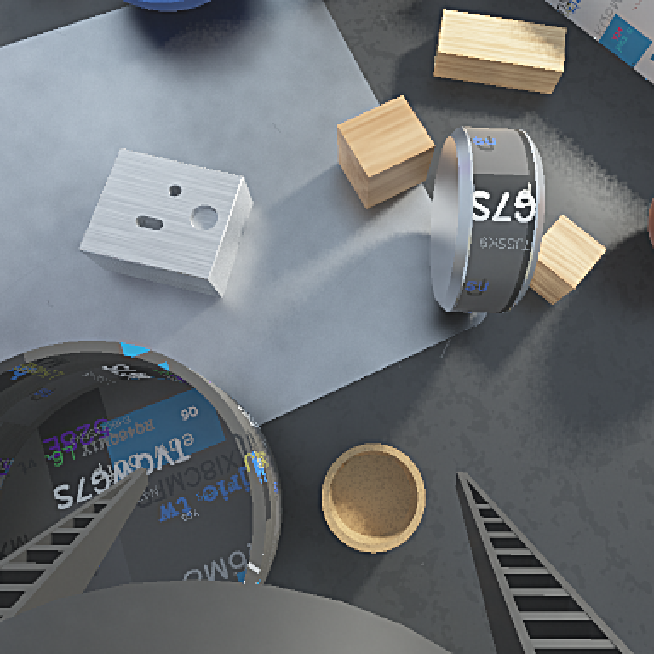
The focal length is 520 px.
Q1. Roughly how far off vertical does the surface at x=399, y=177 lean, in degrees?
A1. 0 deg

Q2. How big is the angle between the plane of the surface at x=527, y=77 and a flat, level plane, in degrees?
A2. 90 deg

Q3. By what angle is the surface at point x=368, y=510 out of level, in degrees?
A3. 0 deg

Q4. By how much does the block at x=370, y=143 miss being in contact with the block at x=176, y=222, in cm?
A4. 5 centimeters

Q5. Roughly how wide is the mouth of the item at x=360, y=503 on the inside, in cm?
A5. 4 centimeters

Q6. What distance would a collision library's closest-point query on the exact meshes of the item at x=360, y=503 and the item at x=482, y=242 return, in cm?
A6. 7 centimeters

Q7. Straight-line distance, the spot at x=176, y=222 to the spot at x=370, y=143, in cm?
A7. 11 centimeters

